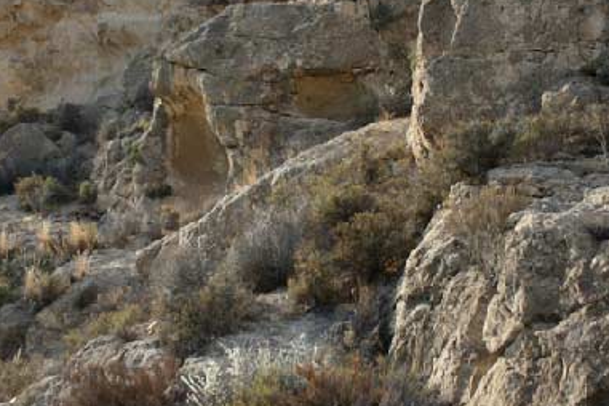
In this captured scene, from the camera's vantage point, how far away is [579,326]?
5.43 meters

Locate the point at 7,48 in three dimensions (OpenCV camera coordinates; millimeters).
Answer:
(-7609, -3957, 21947)

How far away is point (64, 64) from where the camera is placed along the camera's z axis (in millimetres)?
21530

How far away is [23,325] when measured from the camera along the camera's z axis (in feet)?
37.8

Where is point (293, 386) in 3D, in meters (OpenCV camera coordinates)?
(-0.07, 1.21, 5.80)

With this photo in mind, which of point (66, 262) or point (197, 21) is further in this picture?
point (197, 21)

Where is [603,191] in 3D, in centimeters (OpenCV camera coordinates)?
(225, -9, 647)

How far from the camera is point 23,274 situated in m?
13.5

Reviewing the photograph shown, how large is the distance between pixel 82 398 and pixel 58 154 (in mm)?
12594

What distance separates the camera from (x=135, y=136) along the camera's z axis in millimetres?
16933

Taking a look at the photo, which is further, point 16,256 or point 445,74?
point 16,256

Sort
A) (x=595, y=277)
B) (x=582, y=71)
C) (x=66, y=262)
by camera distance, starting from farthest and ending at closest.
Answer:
(x=66, y=262) > (x=582, y=71) > (x=595, y=277)

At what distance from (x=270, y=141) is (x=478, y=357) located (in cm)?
755

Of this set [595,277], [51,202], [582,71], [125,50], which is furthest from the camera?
[125,50]

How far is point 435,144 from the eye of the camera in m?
8.52

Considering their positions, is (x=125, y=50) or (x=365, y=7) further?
(x=125, y=50)

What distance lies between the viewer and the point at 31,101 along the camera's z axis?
21.5m

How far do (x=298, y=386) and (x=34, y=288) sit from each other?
731 centimetres

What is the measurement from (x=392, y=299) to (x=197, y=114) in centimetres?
806

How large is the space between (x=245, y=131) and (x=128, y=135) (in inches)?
190

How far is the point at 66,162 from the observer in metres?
18.1

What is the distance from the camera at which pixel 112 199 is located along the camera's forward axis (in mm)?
15607

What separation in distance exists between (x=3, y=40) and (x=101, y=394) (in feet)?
56.8
